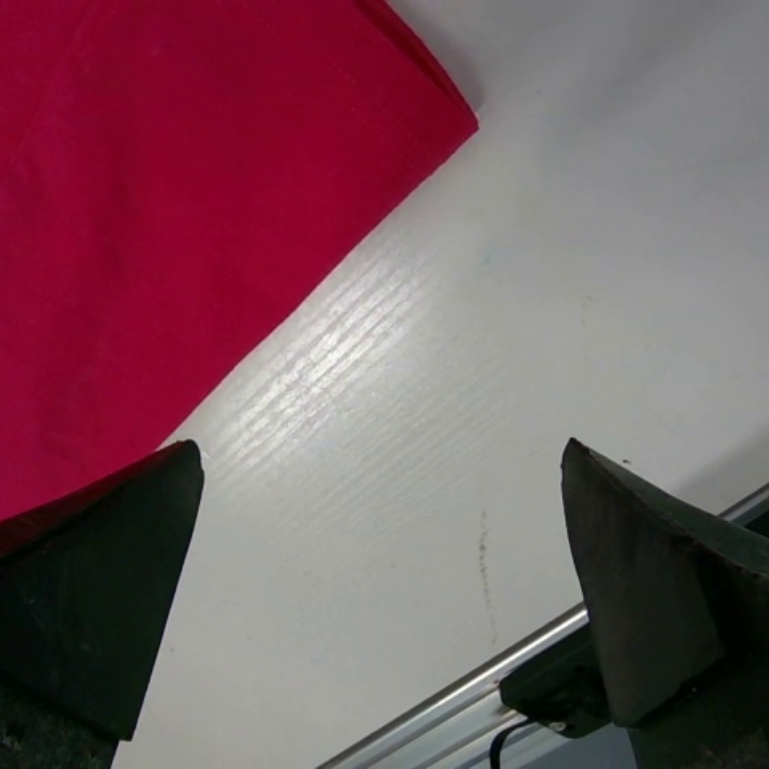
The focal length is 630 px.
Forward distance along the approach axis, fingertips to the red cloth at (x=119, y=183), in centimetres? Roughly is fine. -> 10 centimetres
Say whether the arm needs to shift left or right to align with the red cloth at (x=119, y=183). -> left
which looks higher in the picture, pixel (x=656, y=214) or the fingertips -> pixel (x=656, y=214)
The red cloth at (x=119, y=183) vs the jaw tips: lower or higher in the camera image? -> higher
